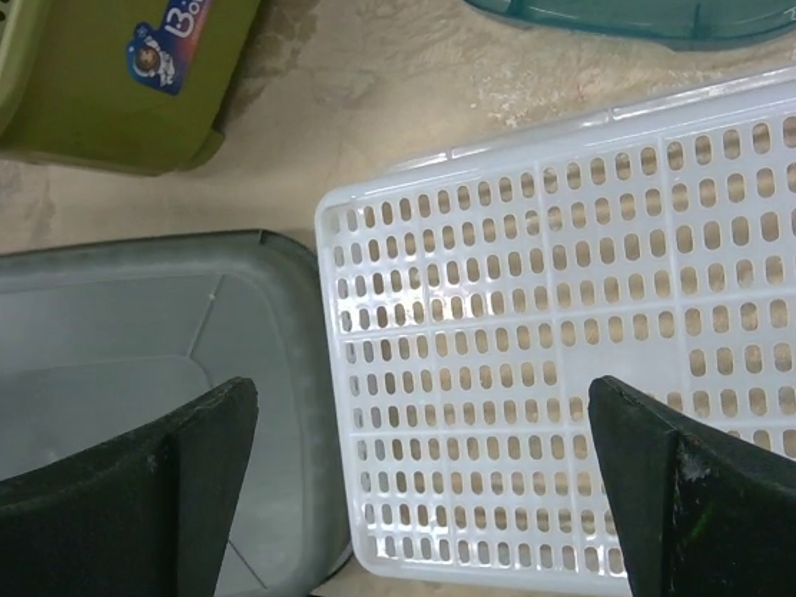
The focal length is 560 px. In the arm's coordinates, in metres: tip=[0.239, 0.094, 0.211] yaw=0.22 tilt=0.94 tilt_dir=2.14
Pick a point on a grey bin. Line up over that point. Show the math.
Grey bin: pixel (88, 341)
Spot straight below the gripper: (522, 359)
Error right in the image ≈ -0.334 m
Error up in the image ≈ 0.000 m
Image right, in the arm's axes = (cos(yaw), sin(yaw)) = (cos(0.22), sin(0.22)) = (0.976, 0.218)
Image up, in the arm's axes = (-sin(yaw), cos(yaw)) = (-0.218, 0.976)
Move = error right × image right + error up × image up = -0.334 × (0.976, 0.218) + 0.000 × (-0.218, 0.976) = (-0.326, -0.073) m
New position = tip + move = (0.239, 0.094) + (-0.326, -0.073) = (-0.087, 0.021) m
Length of the move = √((-0.326)² + (-0.073)²) = 0.334 m
Already lined up (within 0.02 m)? 0.334 ≥ 0.02, so no
